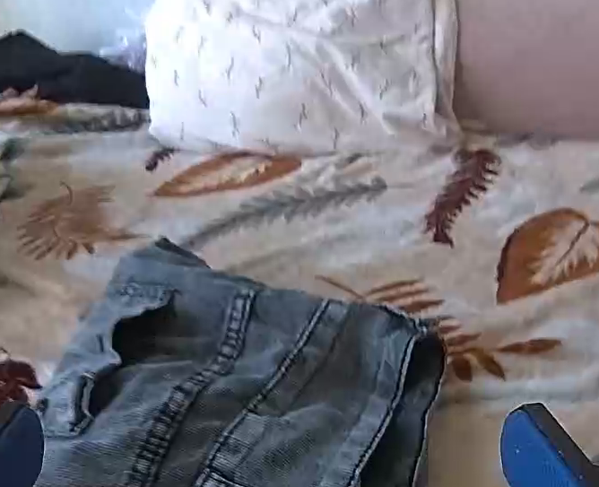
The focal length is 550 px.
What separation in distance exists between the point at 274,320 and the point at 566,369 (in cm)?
19.3

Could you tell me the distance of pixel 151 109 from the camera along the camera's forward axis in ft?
2.24

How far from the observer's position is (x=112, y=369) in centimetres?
26.3

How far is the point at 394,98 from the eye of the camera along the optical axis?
0.59 meters

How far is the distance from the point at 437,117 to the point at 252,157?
22.1 cm

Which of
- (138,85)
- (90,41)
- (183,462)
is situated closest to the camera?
(183,462)

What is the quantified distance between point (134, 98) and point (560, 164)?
0.57m

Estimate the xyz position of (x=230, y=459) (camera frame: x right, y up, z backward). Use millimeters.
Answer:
(-30, -98, -235)

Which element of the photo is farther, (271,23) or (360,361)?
(271,23)

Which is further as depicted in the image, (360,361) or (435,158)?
(435,158)

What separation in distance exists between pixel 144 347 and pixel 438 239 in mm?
284

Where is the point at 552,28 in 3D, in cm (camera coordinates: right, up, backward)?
(33.7, 28.1, -63.0)

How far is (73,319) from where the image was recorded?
1.343ft

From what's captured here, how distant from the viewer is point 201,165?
646 millimetres

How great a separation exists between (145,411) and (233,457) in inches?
1.84

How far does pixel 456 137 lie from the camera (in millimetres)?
623

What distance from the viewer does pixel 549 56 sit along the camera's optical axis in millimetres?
632

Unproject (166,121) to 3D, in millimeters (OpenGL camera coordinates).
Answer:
(-167, 155, -670)

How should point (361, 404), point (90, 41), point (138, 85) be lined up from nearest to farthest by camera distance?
point (361, 404)
point (138, 85)
point (90, 41)

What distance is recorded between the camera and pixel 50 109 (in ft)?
2.35

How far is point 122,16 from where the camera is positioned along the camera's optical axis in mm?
995

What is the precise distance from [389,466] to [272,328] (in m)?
0.10

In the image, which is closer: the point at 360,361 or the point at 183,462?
the point at 183,462
